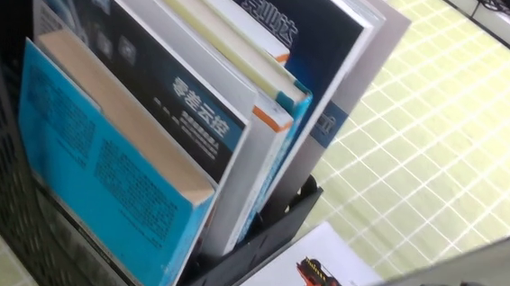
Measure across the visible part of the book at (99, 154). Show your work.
True span ~ 18.1 cm
Opposite edges: (23, 71), (190, 252)
Apparent span = sqrt((190 - 23)**2 + (252 - 71)**2) = 246 px
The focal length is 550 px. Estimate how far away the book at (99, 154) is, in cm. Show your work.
Distance from the camera = focal length * true span / apparent span = 550 * 18.1 / 246 = 40.5 cm
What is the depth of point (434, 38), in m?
0.954
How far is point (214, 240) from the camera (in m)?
0.464
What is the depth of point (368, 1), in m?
0.418
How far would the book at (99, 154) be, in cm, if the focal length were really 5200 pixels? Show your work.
Distance from the camera = focal length * true span / apparent span = 5200 * 18.1 / 246 = 382.6 cm
